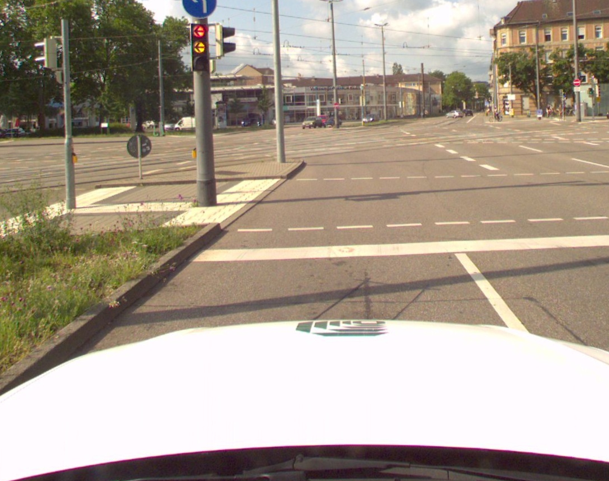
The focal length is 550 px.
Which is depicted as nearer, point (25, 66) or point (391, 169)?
point (391, 169)

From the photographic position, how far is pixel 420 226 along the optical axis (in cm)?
758

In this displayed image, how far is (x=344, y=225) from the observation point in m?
7.82

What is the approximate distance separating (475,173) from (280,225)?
7905 millimetres

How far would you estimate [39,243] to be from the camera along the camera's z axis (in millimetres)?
6635

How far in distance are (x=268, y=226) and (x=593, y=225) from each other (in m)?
4.45

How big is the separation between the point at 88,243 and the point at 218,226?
63.3 inches

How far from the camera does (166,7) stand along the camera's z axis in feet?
29.1

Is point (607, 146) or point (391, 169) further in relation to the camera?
point (607, 146)

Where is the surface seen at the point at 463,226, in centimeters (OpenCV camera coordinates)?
(218, -20, 751)

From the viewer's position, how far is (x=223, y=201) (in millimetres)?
10242

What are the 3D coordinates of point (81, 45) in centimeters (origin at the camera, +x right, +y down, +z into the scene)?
(-2456, -2098, 5827)

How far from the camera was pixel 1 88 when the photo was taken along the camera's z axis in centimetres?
5718

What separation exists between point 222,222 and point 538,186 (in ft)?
23.0

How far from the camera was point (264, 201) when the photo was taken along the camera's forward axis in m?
10.2

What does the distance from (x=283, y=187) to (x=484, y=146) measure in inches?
549

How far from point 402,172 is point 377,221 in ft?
22.9

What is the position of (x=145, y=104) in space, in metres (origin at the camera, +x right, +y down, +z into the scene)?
(-21.40, -17.95, 72.80)

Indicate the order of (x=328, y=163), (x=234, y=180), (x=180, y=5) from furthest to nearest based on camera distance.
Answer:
(x=328, y=163) → (x=234, y=180) → (x=180, y=5)

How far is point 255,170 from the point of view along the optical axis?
48.2ft

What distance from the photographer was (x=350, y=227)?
25.6ft

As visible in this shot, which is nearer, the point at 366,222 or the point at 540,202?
the point at 366,222

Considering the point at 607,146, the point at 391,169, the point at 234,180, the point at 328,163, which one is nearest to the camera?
the point at 234,180
